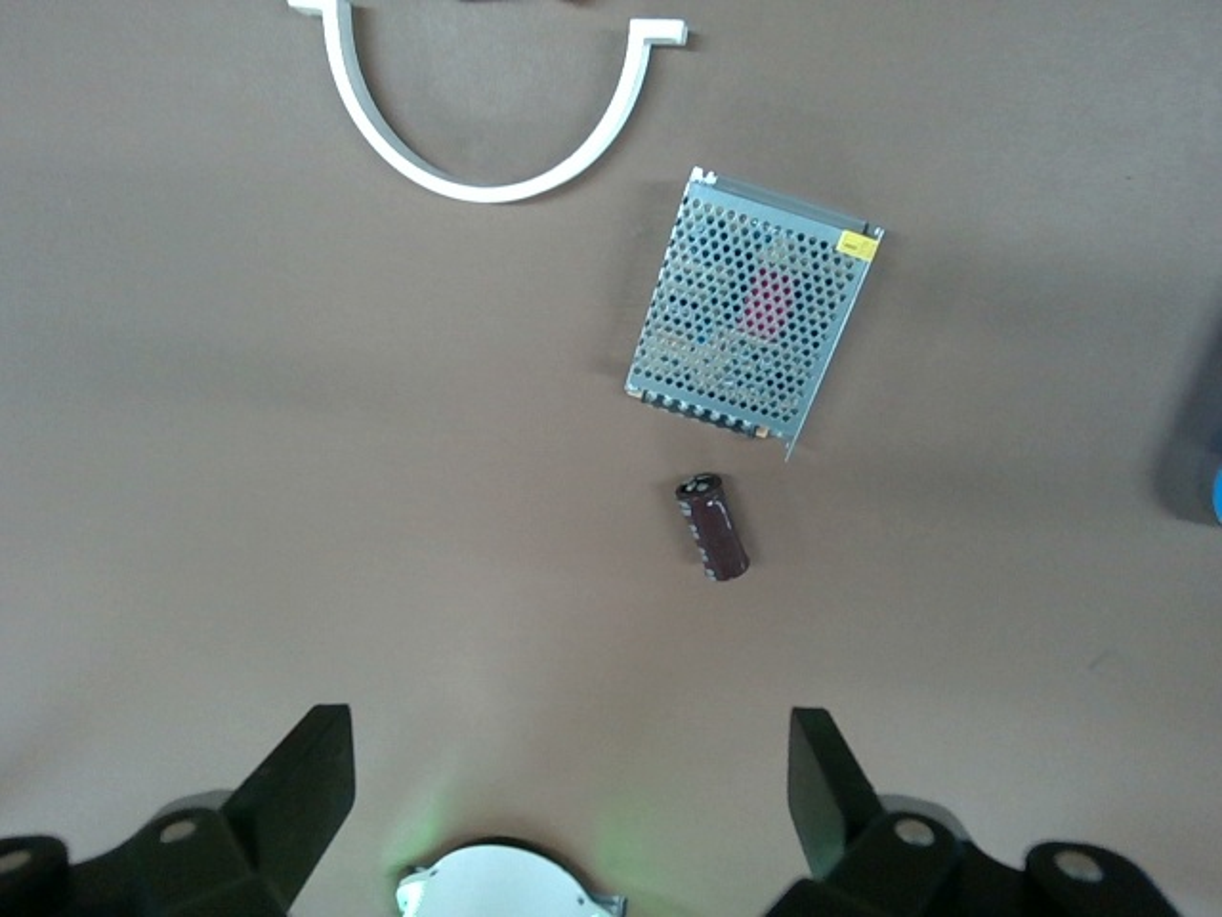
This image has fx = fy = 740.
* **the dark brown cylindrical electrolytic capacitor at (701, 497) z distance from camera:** 18 inches
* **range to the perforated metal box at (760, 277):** 15 inches
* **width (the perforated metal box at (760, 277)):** 4 inches
